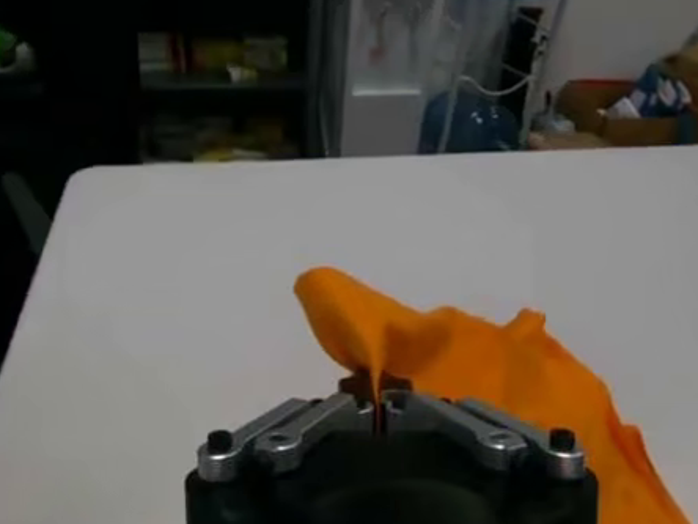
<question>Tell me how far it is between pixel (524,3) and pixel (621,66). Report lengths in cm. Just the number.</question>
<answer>68</answer>
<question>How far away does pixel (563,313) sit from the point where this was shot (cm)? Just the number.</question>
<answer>46</answer>
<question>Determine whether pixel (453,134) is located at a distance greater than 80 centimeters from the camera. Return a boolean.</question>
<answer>true</answer>
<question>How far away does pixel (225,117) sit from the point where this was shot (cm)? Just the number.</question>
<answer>194</answer>
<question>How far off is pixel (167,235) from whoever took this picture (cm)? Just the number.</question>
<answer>49</answer>
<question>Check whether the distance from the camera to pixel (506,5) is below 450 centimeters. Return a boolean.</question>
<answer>true</answer>
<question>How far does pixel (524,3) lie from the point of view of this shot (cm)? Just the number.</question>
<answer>197</answer>
